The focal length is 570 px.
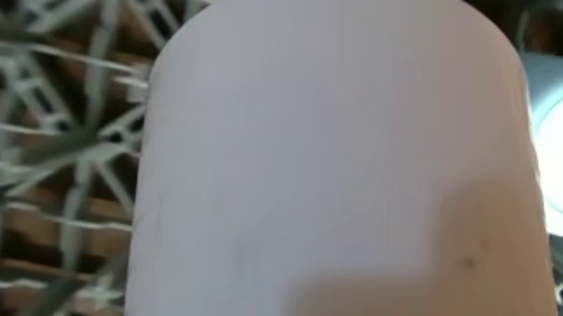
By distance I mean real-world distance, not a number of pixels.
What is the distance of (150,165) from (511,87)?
61mm

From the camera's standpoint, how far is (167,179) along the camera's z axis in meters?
0.09

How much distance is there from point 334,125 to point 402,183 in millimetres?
12

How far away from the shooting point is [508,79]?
0.301 ft

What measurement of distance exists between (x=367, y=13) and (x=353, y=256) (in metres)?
0.04

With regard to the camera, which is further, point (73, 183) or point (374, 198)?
point (73, 183)

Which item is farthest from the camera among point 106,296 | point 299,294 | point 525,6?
point 106,296

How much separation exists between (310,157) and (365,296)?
0.02 meters

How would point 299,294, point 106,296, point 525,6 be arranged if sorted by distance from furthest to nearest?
point 106,296 → point 525,6 → point 299,294

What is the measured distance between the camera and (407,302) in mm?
69

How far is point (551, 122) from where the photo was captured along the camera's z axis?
0.17 metres

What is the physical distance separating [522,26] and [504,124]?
0.678ft

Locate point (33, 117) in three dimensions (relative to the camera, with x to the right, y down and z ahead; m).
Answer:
(-0.114, -0.019, 0.272)

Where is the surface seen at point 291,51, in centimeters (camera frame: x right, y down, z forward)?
(0.2, -1.5, 8.2)

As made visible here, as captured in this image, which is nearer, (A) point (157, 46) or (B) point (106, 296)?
(A) point (157, 46)

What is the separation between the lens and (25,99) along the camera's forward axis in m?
0.27

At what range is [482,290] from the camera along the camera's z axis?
0.240 ft

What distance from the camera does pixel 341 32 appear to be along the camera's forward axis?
3.23 inches

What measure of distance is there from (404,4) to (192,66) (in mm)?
34

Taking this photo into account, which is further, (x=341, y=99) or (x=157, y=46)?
(x=157, y=46)

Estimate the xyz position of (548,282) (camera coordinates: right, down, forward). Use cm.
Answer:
(4.2, 2.0, 8.5)

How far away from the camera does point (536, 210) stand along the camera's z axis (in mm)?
88

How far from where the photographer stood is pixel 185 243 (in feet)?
0.26
